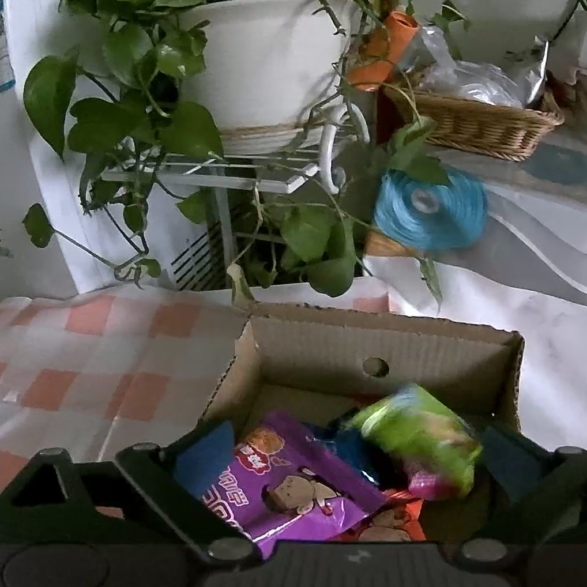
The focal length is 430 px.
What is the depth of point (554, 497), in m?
0.068
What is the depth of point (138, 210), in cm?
50.3
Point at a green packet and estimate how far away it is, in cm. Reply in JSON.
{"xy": [407, 424], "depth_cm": 23.9}
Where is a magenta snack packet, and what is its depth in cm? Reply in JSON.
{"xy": [282, 486], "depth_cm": 19.9}
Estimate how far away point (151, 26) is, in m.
0.254
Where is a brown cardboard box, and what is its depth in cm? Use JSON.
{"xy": [301, 361], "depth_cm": 31.8}
